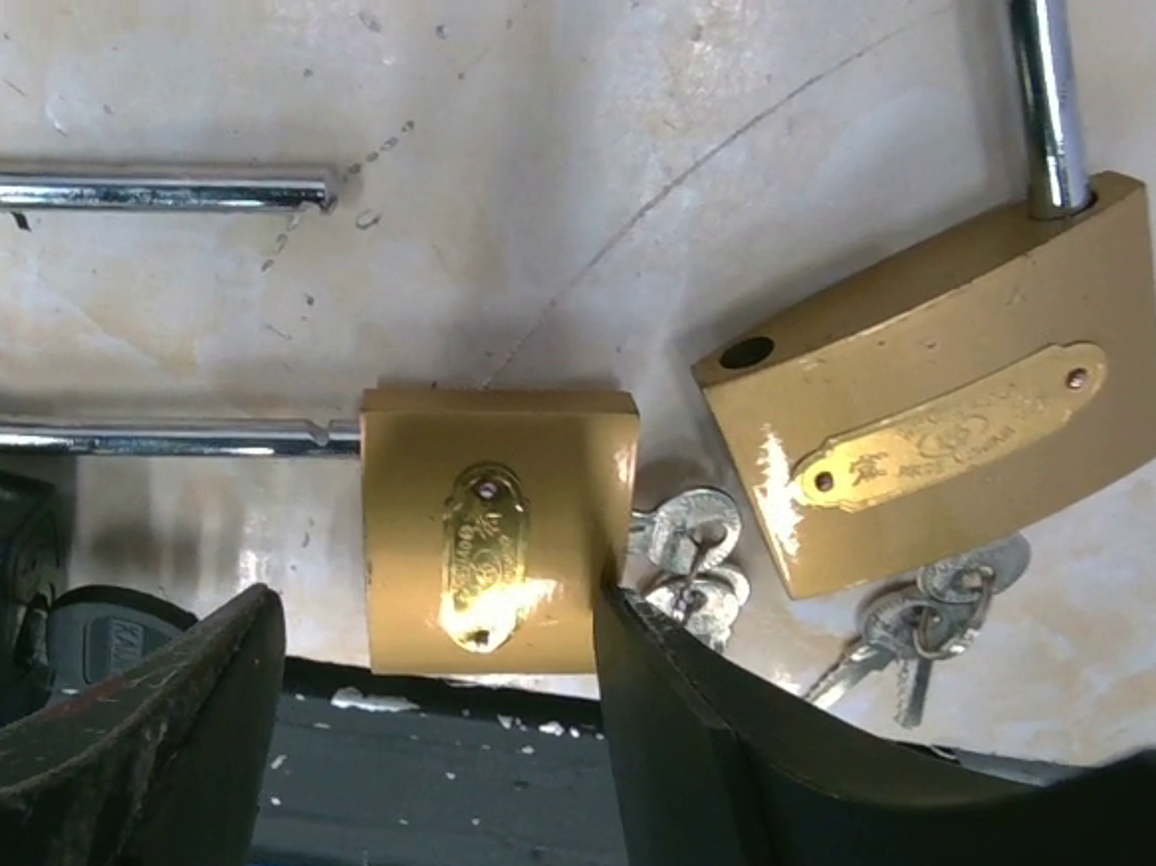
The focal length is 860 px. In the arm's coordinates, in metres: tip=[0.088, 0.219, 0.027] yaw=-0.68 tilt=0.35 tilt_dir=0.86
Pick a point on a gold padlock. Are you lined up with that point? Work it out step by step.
Gold padlock: pixel (498, 470)
Where the gripper would land: (443, 599)
Error right in the image ≈ 0.008 m
Error up in the image ≈ 0.026 m
Image right, in the arm's axes = (cos(yaw), sin(yaw)) = (cos(-0.68), sin(-0.68)) = (0.778, -0.629)
Image up, in the arm's axes = (-sin(yaw), cos(yaw)) = (0.629, 0.778)
Move = error right × image right + error up × image up = 0.008 × (0.778, -0.629) + 0.026 × (0.629, 0.778) = (0.023, 0.015) m
Goal = tip + move = (0.088, 0.219) + (0.023, 0.015) = (0.111, 0.234) m
Length of the move = √(0.023² + 0.015²) = 0.027 m
Lined up (within 0.02 m)? 0.027 ≥ 0.02, so no
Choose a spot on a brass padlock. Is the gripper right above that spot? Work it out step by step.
Brass padlock: pixel (936, 401)
Where the gripper would land: (443, 599)
Error right in the image ≈ 0.076 m
Error up in the image ≈ 0.038 m
Image right, in the arm's axes = (cos(yaw), sin(yaw)) = (cos(-0.68), sin(-0.68)) = (0.778, -0.629)
Image up, in the arm's axes = (-sin(yaw), cos(yaw)) = (0.629, 0.778)
Move = error right × image right + error up × image up = 0.076 × (0.778, -0.629) + 0.038 × (0.629, 0.778) = (0.083, -0.018) m
Goal = tip + move = (0.088, 0.219) + (0.083, -0.018) = (0.171, 0.201) m
Length of the move = √(0.083² + (-0.018)²) = 0.085 m
Lined up (within 0.02 m)? 0.085 ≥ 0.02, so no
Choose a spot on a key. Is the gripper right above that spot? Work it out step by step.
Key: pixel (112, 625)
Where the gripper would land: (443, 599)
Error right in the image ≈ -0.057 m
Error up in the image ≈ -0.004 m
Image right, in the arm's axes = (cos(yaw), sin(yaw)) = (cos(-0.68), sin(-0.68)) = (0.778, -0.629)
Image up, in the arm's axes = (-sin(yaw), cos(yaw)) = (0.629, 0.778)
Move = error right × image right + error up × image up = -0.057 × (0.778, -0.629) + (-0.004) × (0.629, 0.778) = (-0.047, 0.033) m
Goal = tip + move = (0.088, 0.219) + (-0.047, 0.033) = (0.041, 0.252) m
Length of the move = √((-0.047)² + 0.033²) = 0.057 m
Lined up (within 0.02 m)? 0.057 ≥ 0.02, so no
